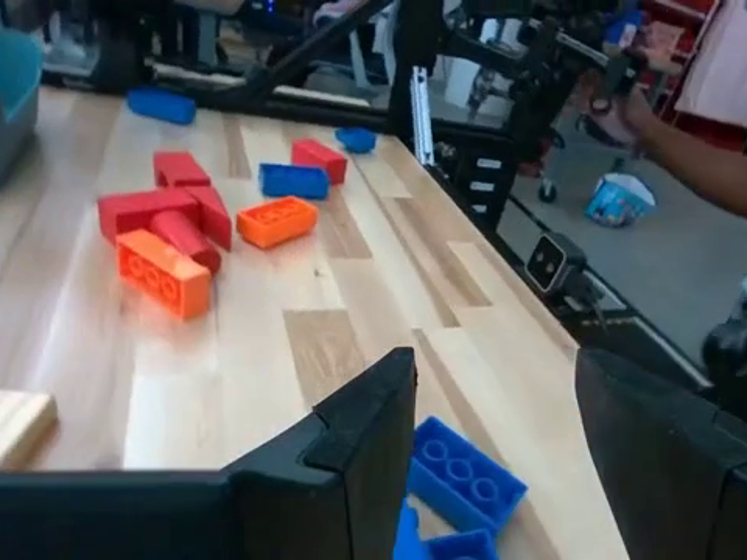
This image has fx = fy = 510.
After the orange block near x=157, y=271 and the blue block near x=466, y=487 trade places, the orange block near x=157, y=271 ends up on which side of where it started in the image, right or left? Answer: right
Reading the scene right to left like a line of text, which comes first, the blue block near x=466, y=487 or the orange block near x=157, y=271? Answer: the blue block
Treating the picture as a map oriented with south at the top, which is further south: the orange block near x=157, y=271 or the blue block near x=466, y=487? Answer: the orange block
